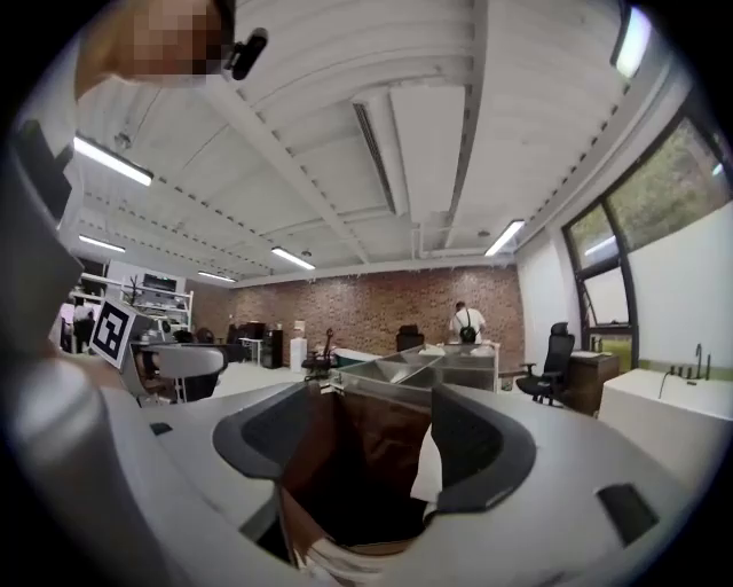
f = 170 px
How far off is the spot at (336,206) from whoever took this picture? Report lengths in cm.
238.9 cm.

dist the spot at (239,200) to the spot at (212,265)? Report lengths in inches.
It comes to 148.8 in.

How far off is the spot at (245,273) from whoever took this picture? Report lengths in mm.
Roughly 5056 mm.

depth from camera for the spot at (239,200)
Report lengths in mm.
1981 mm from the camera.

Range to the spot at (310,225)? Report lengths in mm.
Close to 2770 mm.

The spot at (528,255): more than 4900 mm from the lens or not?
nope

